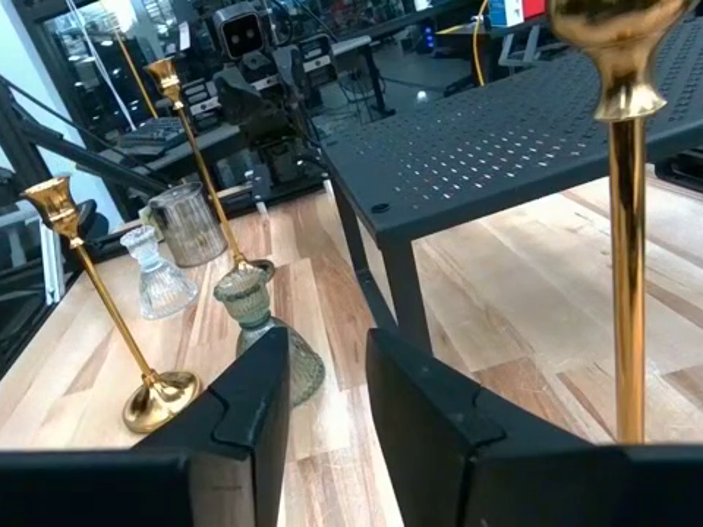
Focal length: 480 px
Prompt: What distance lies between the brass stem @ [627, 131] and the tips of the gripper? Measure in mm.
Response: 75 mm

